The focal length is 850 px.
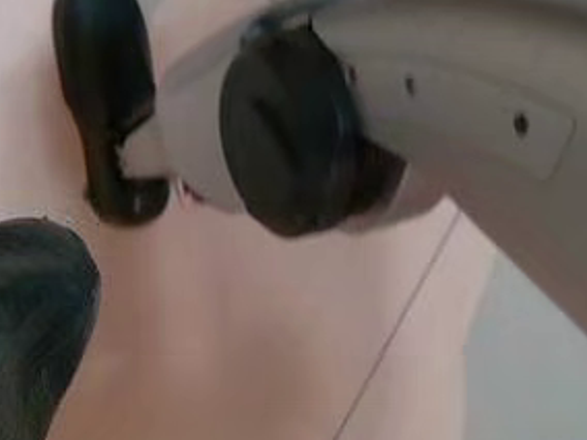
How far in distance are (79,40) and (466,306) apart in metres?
0.509

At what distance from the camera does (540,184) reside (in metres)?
0.215

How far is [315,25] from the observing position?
313 mm

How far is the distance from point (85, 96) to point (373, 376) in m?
0.422

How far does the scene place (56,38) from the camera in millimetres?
609

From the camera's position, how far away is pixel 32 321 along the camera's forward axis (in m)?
0.082

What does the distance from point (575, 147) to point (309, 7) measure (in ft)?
0.519

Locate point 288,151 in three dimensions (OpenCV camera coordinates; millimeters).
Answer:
(-1, -25, 307)

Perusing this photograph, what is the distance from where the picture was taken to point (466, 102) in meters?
0.237

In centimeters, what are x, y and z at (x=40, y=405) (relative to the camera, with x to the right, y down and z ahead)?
(-2.7, 2.0, 8.9)

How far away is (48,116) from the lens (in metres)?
0.629

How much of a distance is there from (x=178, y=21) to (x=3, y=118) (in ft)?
0.536

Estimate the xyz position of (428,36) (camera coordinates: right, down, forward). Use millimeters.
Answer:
(42, -57, 254)

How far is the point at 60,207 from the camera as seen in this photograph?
0.648 metres

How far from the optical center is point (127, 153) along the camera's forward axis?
60.5 cm

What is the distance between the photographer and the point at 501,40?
0.750 ft
